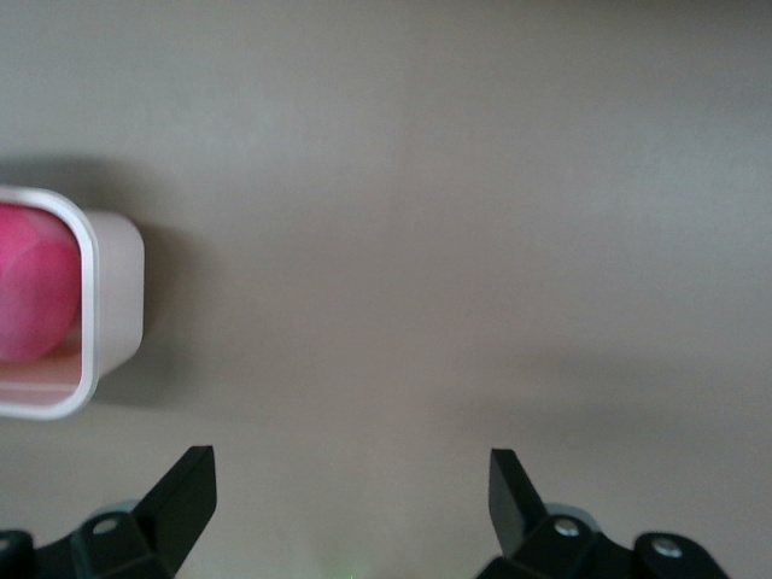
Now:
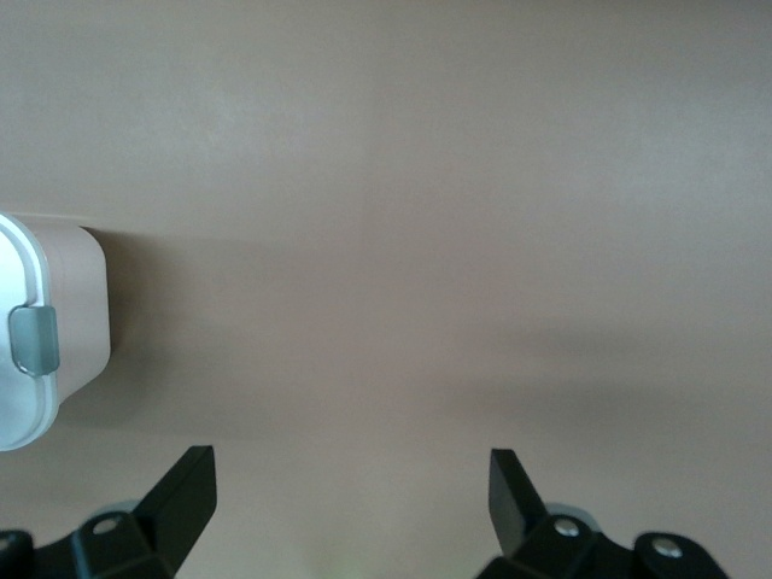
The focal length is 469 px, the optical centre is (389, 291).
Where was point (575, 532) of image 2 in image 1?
on the gripper
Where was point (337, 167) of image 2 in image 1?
[367, 172]
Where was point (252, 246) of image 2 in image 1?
[283, 243]
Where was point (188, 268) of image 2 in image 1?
[221, 260]
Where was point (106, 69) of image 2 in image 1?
[157, 71]
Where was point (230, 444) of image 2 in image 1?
[248, 433]
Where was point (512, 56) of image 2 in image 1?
[539, 75]
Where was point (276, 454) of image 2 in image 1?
[293, 442]
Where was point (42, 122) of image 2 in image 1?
[95, 118]
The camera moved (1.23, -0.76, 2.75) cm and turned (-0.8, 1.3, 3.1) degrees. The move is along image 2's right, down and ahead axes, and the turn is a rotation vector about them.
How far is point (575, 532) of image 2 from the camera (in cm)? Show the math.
In image 1: it moves with the camera, so can't triangulate
Estimated depth ≈ 10.5 cm
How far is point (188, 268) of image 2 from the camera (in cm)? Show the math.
In image 1: (221, 260)
Lens distortion: small
With the camera's turn undone = (221, 260) rotated by (0.8, -1.3, -3.1) degrees = (207, 263)
Shift in x = 207 − 188 = 19 px
Pixels from centre = 207 − 389 = -182 px
Depth = (focal length × move right − pixels from centre × move ahead) ÷ shift = (469 × 1.23 − (-182) × 2.75) ÷ 19 = (576.87 − (-500.5)) ÷ 19 = 1077.37 ÷ 19 = 56.7 cm
